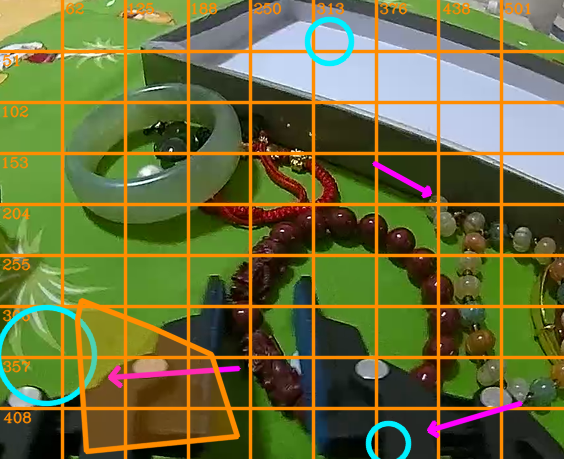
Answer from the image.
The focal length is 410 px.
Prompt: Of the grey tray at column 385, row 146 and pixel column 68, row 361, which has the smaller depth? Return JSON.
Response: {"result": "pixel column 68, row 361"}

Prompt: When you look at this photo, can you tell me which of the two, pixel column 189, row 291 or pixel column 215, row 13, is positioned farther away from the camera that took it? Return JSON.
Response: {"result": "pixel column 215, row 13"}

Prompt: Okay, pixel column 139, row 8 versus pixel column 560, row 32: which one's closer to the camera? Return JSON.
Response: {"result": "pixel column 139, row 8"}

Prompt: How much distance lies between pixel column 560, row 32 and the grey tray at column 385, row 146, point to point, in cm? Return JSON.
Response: {"result_cm": 111.0}

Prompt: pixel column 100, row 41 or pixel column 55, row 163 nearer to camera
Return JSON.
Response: {"result": "pixel column 55, row 163"}

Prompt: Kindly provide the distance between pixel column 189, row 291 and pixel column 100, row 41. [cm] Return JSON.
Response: {"result_cm": 25.4}

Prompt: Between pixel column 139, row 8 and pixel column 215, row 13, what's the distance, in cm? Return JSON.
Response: {"result_cm": 15.9}

